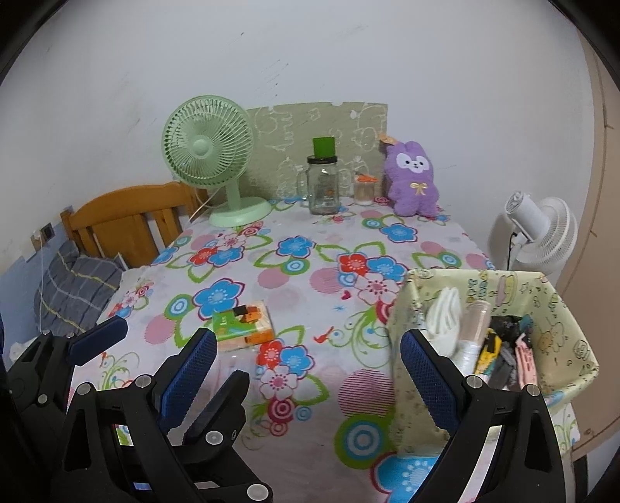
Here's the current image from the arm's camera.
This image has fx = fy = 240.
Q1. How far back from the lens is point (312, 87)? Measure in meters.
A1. 0.508 m

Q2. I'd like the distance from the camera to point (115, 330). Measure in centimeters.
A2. 12.6 cm

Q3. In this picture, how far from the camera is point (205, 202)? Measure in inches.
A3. 27.5 in

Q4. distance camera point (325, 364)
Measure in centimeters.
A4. 24.3 cm

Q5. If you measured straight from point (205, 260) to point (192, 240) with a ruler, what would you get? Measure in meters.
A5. 0.114 m

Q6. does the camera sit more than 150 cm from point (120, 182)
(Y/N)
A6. N

